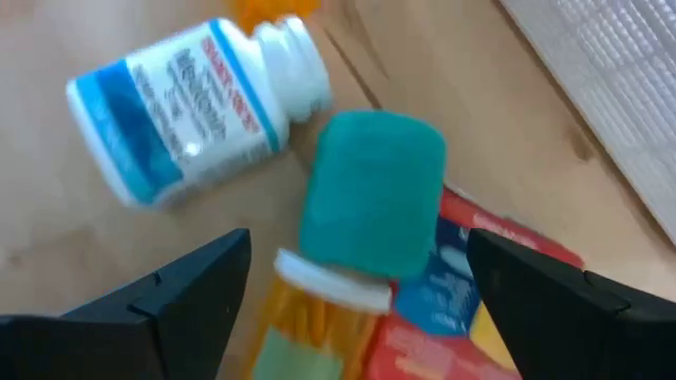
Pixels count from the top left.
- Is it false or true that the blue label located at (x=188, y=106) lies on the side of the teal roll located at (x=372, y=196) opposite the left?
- False
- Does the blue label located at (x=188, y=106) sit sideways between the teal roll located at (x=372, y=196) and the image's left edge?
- Yes
